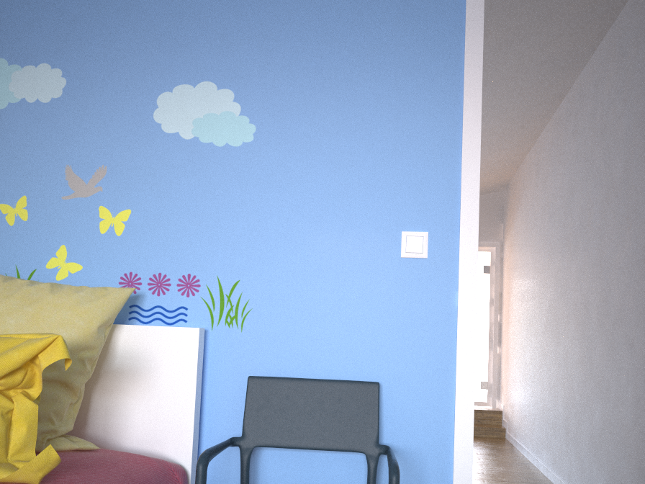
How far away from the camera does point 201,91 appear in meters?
2.10

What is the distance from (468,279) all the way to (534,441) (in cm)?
454

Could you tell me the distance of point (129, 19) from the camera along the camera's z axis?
85.6 inches

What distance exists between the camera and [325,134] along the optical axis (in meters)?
2.03

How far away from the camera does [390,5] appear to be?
6.77ft

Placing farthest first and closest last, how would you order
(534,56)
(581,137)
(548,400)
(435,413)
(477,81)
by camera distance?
1. (548,400)
2. (581,137)
3. (534,56)
4. (477,81)
5. (435,413)

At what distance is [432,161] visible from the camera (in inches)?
77.6

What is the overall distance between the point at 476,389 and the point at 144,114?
6926 millimetres

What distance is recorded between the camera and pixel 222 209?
203 centimetres

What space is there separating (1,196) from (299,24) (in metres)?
1.13

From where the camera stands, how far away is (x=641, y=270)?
336 cm

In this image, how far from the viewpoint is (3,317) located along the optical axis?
1.70 meters

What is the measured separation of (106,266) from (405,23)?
1.22 meters

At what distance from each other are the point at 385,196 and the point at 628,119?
2.40 m

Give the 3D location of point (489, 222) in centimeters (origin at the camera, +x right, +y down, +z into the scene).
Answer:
(219, -25, 839)

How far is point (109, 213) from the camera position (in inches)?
81.9

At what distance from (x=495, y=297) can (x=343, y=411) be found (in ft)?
22.1

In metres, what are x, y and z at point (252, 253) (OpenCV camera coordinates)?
(-0.22, 0.04, 2.00)

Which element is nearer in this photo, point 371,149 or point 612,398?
point 371,149

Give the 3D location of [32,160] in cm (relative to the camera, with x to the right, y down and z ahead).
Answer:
(-96, -27, 214)

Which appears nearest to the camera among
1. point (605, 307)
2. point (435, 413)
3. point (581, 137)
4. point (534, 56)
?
point (435, 413)

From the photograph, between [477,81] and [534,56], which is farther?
[534,56]

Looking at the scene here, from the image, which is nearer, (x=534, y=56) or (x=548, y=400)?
(x=534, y=56)
